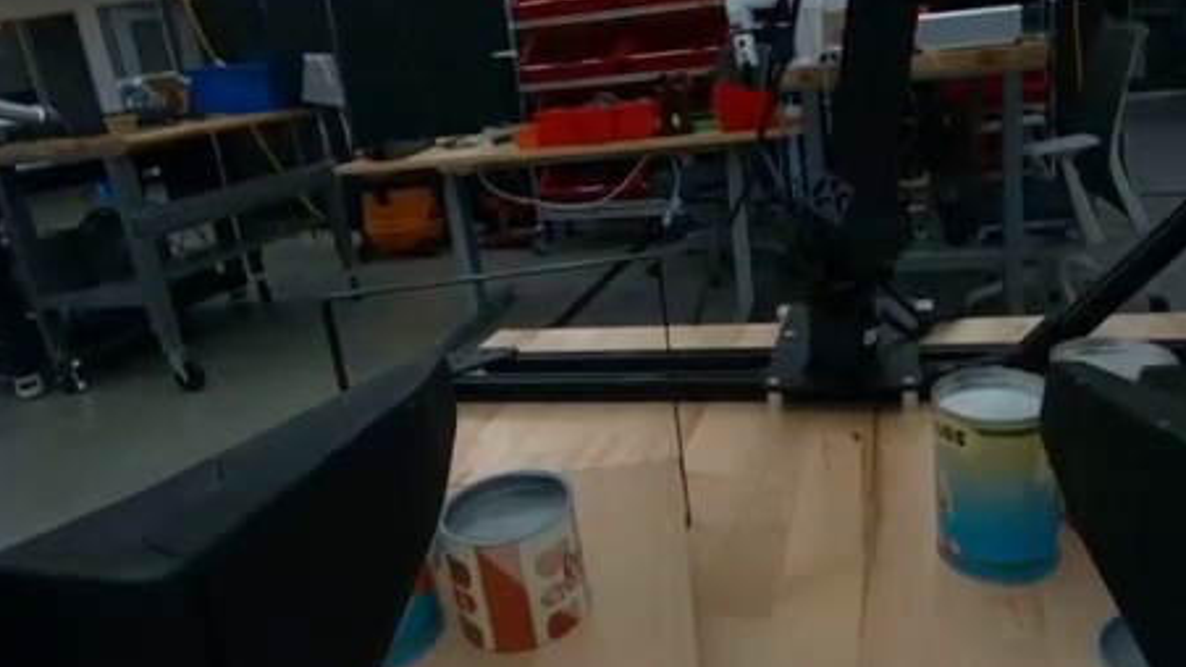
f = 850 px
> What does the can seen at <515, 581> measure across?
I'd estimate 6.1 cm.
